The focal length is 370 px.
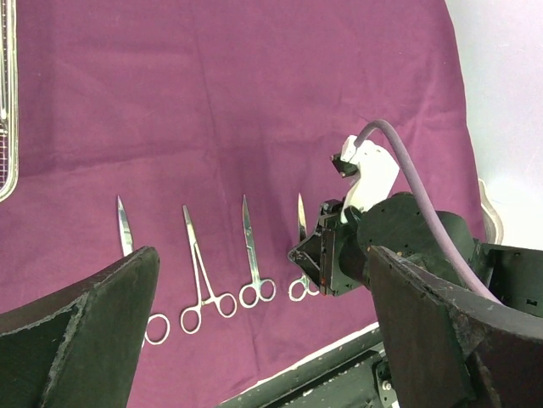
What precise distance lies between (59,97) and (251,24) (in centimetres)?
25.4

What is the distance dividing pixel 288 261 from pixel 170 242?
0.162 metres

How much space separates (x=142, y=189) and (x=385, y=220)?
0.814ft

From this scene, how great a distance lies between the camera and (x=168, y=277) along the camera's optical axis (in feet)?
1.296

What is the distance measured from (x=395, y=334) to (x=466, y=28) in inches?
32.71

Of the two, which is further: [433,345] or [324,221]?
[324,221]

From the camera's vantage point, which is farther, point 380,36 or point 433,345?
point 380,36

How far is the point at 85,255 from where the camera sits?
35.1 centimetres

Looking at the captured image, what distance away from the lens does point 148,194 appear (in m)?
0.388

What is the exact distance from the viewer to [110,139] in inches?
14.54

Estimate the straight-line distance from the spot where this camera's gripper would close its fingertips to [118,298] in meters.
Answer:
0.060

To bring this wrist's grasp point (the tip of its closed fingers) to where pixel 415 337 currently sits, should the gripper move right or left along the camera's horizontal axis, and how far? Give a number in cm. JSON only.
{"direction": "right", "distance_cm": 4.5}

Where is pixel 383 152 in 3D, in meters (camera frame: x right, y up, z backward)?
(0.111, 0.051, -0.367)

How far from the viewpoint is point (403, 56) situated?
2.114 feet

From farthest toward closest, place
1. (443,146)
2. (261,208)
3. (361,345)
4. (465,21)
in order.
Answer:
1. (465,21)
2. (443,146)
3. (361,345)
4. (261,208)

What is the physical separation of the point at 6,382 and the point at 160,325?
35.0cm

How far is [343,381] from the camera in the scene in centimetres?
52.7

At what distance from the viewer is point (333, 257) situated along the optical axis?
0.365m

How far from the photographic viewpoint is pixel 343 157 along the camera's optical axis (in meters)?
0.339

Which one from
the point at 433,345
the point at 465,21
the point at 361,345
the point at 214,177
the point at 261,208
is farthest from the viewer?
the point at 465,21

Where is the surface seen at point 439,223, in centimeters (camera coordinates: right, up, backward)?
(10.6, -1.3, -23.3)

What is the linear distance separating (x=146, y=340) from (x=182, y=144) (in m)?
0.215

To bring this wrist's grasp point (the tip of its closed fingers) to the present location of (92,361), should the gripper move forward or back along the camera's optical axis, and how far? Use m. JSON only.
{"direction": "back", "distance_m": 0.058}

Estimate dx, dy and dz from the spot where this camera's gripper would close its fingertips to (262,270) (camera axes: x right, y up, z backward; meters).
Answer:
(-0.008, -0.064, -0.313)

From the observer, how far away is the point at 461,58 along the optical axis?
0.769m

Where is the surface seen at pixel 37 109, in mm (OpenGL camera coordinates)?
(-219, 89, -335)

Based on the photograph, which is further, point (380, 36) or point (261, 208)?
point (380, 36)
